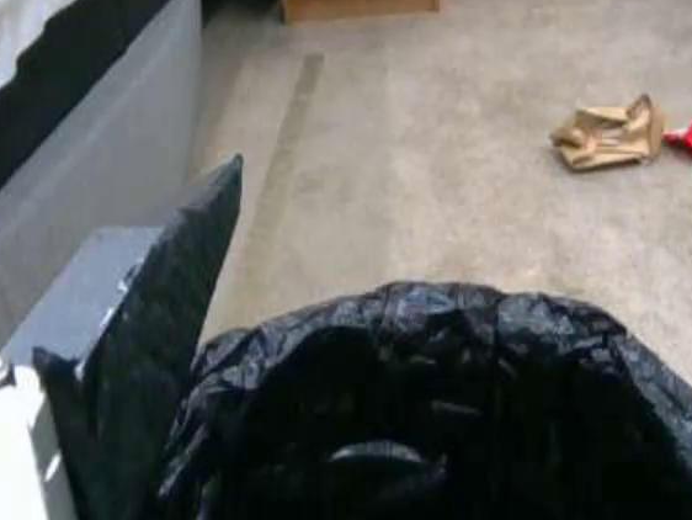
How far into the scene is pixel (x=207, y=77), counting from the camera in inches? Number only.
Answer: 52.0
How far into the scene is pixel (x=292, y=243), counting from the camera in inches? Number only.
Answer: 33.2
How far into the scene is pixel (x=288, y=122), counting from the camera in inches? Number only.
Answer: 44.1
